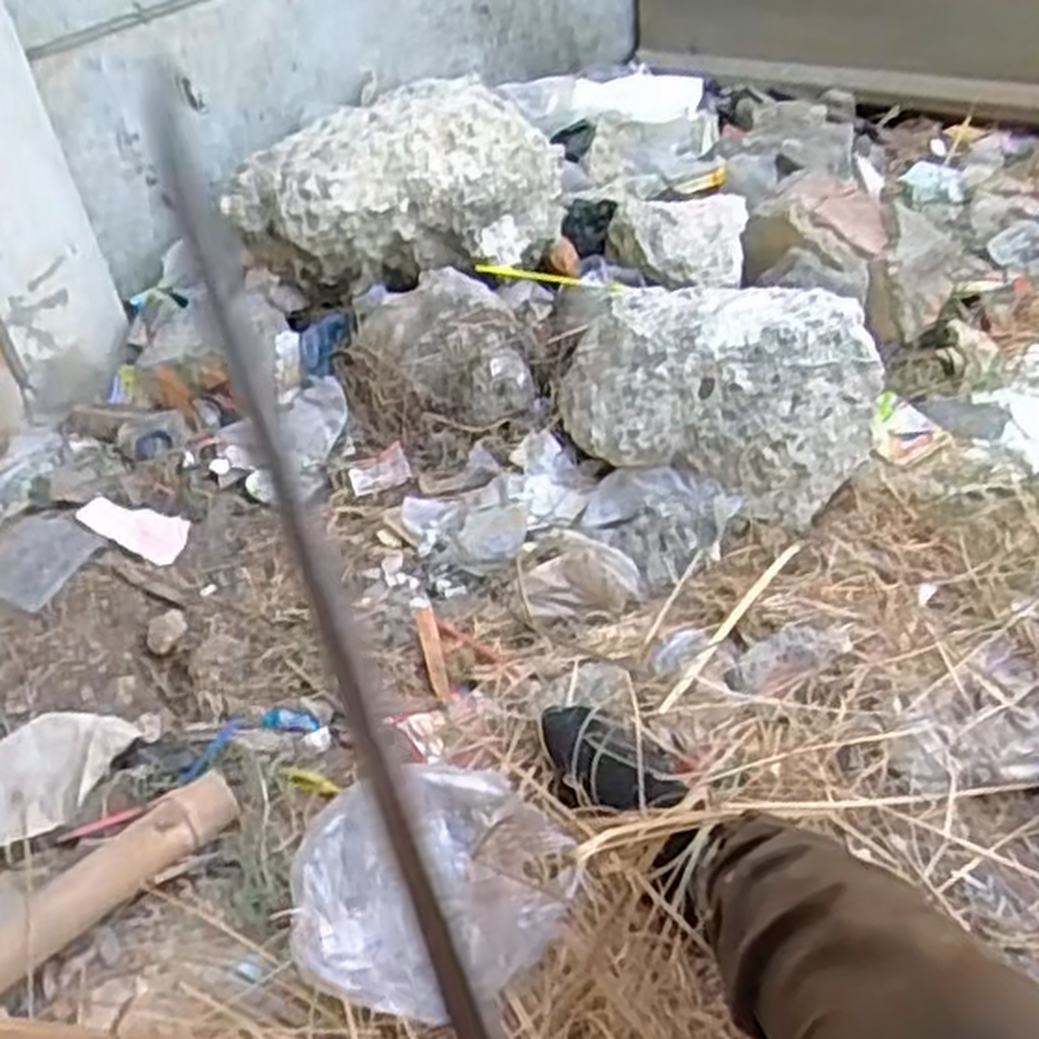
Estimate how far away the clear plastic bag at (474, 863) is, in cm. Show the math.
Endpoints: (290, 882), (578, 882)
Actual size ≈ 22.1 cm
Size in the image = 578 - 290 = 288 px
Focal length ≈ 1040 px
Distance = focal length × actual size / size in the image = 1040 × 22.1 / 288 = 79.8 cm
